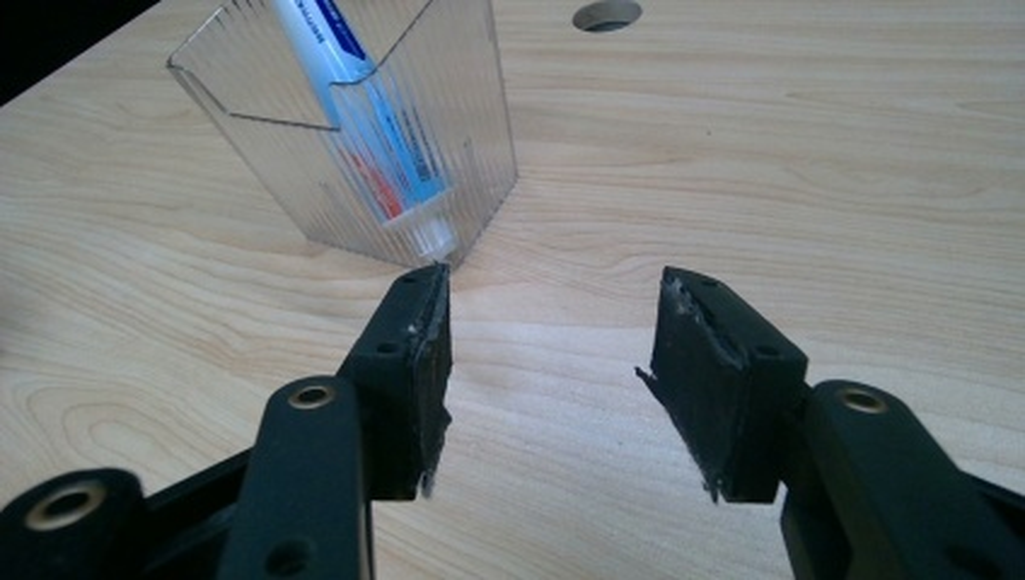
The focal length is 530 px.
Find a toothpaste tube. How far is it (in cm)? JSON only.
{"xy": [385, 148], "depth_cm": 19.0}
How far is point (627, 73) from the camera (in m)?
0.327
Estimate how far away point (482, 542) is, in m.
0.176
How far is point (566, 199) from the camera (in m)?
0.268
